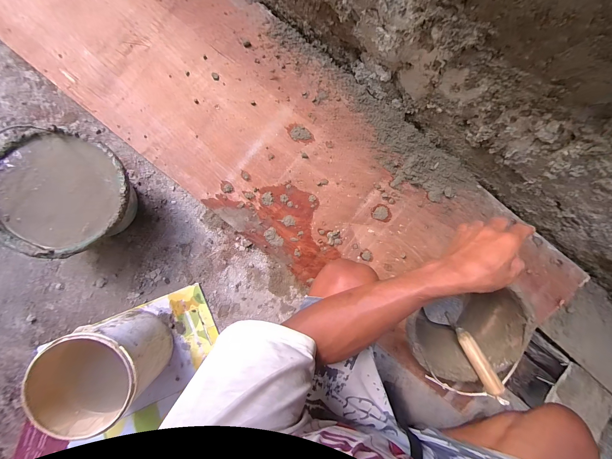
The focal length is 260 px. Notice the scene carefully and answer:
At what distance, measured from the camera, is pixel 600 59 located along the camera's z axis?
14.01 inches

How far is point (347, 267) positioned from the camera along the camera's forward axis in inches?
16.72

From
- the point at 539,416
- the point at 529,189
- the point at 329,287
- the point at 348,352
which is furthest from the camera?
the point at 529,189

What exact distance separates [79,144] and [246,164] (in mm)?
325

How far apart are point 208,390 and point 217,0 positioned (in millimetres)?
835

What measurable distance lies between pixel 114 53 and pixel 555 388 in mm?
1463

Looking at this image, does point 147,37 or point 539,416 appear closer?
point 539,416

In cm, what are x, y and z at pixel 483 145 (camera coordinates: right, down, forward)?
(39.8, -18.8, 58.6)

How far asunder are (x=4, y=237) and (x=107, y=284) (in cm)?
20.8

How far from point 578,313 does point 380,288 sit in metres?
0.746

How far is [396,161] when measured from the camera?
0.662 metres

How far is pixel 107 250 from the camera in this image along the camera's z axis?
0.633 m

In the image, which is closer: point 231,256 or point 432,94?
point 432,94

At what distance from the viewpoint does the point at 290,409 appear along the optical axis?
0.244 meters

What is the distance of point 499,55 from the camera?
17.16 inches

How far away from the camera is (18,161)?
50.5 centimetres

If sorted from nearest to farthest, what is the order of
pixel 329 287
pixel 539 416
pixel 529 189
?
1. pixel 329 287
2. pixel 539 416
3. pixel 529 189

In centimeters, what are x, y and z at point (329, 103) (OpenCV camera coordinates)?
(5.9, -31.8, 66.3)

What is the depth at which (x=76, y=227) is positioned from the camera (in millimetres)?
517

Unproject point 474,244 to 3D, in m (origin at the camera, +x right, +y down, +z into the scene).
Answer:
(0.216, 0.019, 0.335)

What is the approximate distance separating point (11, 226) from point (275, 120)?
22.37 inches

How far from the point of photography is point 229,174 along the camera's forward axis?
26.17 inches

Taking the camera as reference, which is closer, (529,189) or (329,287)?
(329,287)
